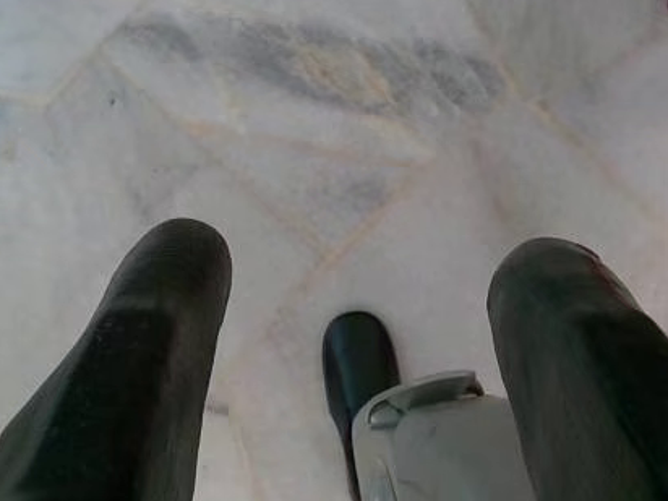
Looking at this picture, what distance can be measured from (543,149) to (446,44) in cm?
14.2

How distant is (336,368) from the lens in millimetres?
619

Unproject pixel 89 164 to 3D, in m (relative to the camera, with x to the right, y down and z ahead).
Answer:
(-0.245, -0.087, 0.646)

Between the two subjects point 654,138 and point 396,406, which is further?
point 654,138

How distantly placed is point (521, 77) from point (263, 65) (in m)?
0.257

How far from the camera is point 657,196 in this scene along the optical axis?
653 millimetres

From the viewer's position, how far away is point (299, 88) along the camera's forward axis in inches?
25.64

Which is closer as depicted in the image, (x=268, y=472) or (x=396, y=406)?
(x=396, y=406)

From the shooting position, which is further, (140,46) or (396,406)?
(140,46)

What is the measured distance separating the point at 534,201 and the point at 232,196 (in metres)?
0.296

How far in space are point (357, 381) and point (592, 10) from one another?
17.10 inches

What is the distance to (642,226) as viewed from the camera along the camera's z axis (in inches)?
25.67

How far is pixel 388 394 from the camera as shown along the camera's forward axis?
1.213ft

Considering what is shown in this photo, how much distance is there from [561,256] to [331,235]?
55.1 cm

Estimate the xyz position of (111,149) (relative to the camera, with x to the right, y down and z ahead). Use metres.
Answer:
(-0.224, -0.101, 0.647)

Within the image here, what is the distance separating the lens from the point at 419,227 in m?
0.647

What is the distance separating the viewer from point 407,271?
2.116 feet

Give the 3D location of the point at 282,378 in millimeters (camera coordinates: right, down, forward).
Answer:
(-51, 124, 640)

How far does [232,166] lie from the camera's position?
2.122 feet

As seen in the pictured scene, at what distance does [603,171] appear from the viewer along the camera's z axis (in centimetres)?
65.3

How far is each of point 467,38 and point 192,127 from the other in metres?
0.289
